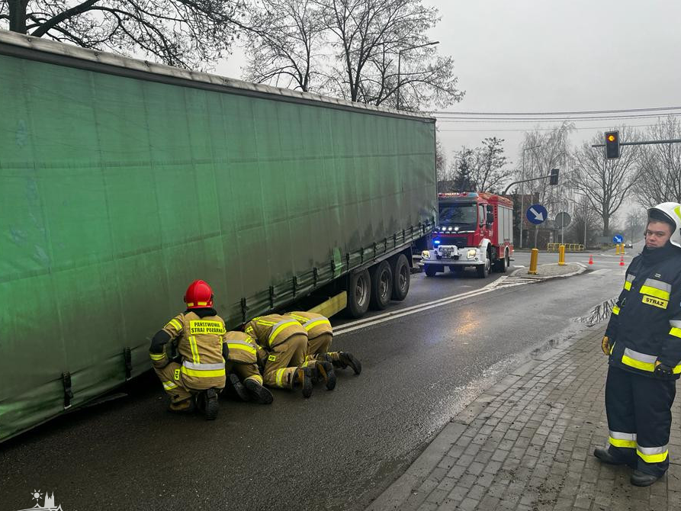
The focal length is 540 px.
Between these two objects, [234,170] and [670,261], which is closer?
[670,261]

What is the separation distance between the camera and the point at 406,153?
40.0 ft

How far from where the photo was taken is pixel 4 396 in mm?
4029

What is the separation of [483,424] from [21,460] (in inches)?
149

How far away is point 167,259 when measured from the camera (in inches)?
214

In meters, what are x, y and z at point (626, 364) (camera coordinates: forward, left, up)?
(3.86, -2.01, -0.76)

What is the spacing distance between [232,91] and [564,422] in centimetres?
499

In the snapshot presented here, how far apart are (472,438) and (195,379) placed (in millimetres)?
2494

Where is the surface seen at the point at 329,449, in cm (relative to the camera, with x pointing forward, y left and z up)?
(449, 10, -159)

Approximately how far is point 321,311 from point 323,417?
3.68 metres

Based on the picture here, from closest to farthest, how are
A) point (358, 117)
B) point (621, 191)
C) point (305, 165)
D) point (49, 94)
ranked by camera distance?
point (49, 94) → point (305, 165) → point (358, 117) → point (621, 191)

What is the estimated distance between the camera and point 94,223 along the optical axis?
184 inches

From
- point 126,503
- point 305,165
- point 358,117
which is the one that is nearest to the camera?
point 126,503

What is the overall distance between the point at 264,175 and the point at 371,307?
5249 mm

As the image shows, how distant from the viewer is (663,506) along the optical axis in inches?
137

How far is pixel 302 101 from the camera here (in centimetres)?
803

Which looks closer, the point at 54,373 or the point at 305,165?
the point at 54,373

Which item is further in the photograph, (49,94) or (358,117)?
(358,117)

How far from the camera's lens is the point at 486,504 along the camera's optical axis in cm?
353

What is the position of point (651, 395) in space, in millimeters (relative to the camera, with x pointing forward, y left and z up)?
(3763, -2122, -953)

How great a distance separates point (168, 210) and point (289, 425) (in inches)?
94.6

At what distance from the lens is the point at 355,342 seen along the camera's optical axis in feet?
27.6

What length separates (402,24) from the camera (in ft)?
90.9
